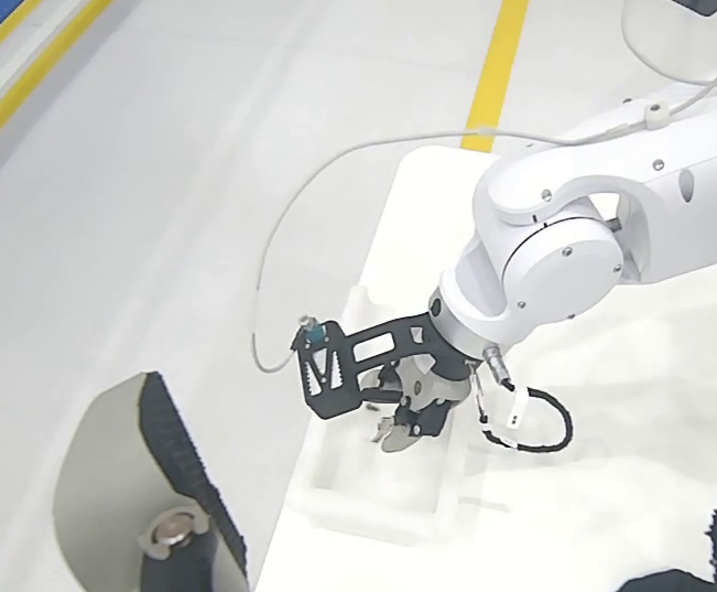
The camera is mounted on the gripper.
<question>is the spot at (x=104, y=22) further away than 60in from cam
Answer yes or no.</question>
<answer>yes</answer>
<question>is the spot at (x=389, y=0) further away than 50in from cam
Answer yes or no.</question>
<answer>yes</answer>
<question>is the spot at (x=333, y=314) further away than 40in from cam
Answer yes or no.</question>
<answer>yes</answer>
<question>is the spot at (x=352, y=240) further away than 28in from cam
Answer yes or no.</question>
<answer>yes</answer>
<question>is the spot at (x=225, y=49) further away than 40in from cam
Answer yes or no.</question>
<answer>yes</answer>
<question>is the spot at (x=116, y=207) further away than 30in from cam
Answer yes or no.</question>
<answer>yes</answer>
